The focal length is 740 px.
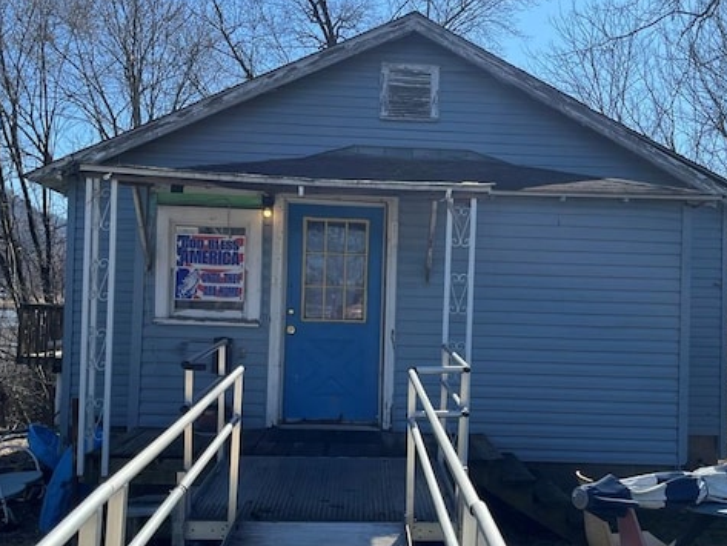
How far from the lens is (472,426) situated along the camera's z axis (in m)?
8.09

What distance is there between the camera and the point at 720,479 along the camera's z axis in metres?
5.30

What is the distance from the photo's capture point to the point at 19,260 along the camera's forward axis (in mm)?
17838

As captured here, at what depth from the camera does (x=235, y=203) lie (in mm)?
7981

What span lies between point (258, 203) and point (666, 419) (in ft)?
16.6

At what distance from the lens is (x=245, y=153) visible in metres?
8.51

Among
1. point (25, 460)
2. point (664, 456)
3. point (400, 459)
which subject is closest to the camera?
point (400, 459)

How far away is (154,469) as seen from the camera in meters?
6.37

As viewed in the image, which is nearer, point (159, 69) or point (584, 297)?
point (584, 297)

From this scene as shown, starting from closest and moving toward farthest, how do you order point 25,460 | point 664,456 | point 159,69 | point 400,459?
point 400,459, point 664,456, point 25,460, point 159,69

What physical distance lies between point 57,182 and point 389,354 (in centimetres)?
426

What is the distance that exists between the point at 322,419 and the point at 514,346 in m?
2.25

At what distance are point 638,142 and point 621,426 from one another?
3.15 m

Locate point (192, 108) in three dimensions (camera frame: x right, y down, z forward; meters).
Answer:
(-1.82, -1.76, 8.13)

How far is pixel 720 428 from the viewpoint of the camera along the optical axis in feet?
29.2

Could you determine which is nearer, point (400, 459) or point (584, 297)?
point (400, 459)

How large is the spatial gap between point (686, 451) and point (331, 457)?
4.09 m

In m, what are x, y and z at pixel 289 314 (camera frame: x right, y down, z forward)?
(-0.79, 0.45, 8.06)

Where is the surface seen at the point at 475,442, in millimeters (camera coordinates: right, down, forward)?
(1106, 1663, 7239)

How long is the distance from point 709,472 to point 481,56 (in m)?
5.03

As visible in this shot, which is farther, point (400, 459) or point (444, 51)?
point (444, 51)

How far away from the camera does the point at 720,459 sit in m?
8.93

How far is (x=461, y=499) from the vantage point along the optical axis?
2846 millimetres
